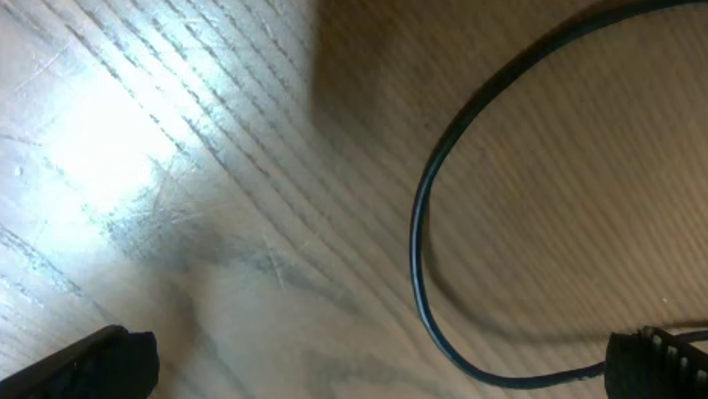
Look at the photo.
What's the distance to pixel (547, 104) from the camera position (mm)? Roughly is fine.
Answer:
168 mm
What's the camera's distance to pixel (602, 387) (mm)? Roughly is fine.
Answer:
236 mm
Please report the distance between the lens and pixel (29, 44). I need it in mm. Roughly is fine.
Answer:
158 mm
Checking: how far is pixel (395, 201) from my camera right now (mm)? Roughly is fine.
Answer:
186 mm
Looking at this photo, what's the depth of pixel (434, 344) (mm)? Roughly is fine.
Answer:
220 mm
